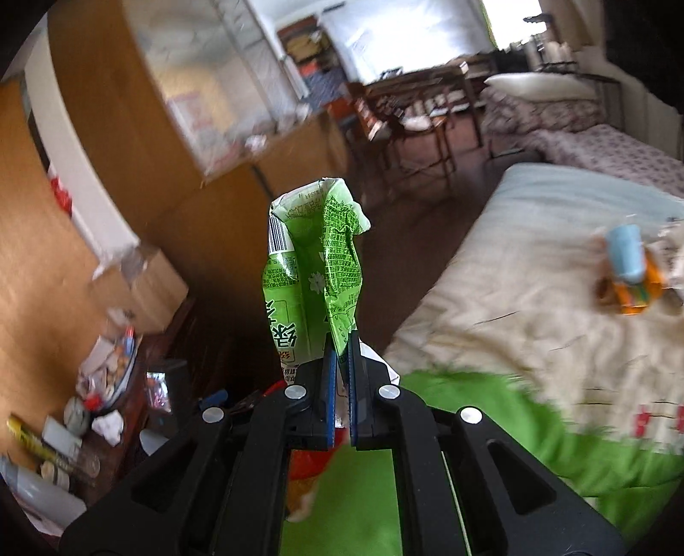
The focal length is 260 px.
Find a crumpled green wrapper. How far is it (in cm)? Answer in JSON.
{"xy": [312, 265], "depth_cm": 11.4}
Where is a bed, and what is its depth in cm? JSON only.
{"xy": [535, 308], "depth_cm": 20.8}
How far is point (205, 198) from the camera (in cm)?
59.6
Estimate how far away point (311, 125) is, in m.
0.984
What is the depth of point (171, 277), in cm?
73.2
